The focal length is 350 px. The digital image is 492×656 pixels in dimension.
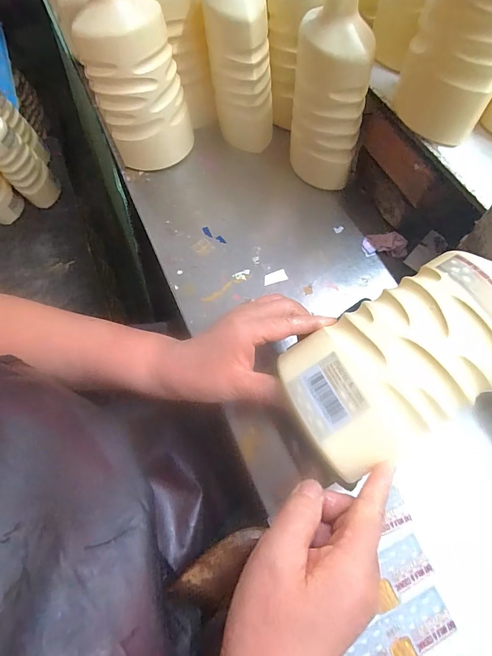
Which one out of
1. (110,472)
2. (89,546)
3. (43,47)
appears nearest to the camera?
(89,546)

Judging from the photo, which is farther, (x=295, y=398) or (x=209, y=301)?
(x=209, y=301)

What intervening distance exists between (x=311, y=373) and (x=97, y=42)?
0.394 meters

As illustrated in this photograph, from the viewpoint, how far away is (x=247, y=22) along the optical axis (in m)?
0.345

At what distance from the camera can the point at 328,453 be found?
247 millimetres

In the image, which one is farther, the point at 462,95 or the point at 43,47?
the point at 43,47

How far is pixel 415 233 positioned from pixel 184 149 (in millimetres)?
342

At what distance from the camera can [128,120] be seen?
0.433 meters

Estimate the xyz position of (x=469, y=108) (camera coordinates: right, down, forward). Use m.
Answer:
(0.201, -0.197, 0.282)

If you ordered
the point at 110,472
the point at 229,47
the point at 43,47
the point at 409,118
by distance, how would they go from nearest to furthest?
the point at 110,472, the point at 409,118, the point at 229,47, the point at 43,47

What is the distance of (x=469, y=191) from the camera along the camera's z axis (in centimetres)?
29.9

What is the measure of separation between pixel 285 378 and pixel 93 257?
2.152ft

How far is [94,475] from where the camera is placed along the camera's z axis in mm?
229

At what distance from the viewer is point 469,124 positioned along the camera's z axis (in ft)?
0.967

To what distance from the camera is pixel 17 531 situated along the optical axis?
0.187 meters

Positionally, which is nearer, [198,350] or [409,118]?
[198,350]

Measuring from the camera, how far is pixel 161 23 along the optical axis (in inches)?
14.90

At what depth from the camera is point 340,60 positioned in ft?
1.046

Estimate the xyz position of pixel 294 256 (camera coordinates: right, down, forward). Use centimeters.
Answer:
(6.3, -9.3, 43.2)

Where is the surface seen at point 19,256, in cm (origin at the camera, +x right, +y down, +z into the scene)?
(-48.8, -16.1, 79.1)

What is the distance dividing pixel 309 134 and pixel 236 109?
0.118 m

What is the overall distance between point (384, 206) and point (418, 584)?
0.396 meters
